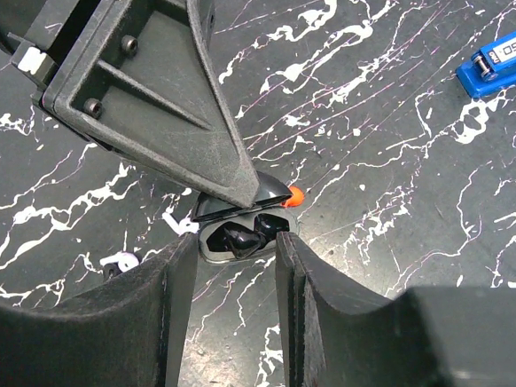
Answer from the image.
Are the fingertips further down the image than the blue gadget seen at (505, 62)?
yes

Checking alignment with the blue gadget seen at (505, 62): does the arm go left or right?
right

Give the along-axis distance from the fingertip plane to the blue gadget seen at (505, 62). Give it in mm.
164

